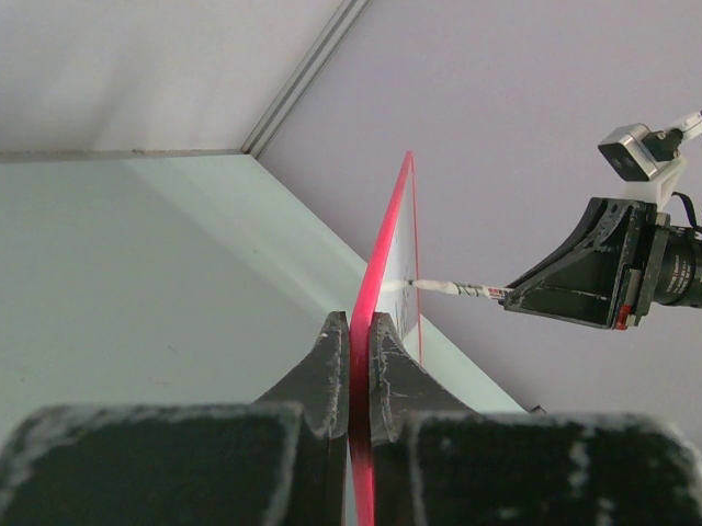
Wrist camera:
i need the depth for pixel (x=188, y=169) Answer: 68.5 cm
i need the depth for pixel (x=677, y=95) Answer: 68.4 cm
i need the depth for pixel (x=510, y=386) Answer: 85.7 cm
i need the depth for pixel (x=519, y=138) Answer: 76.6 cm
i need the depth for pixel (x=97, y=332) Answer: 37.7 cm
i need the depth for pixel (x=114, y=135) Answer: 59.4 cm
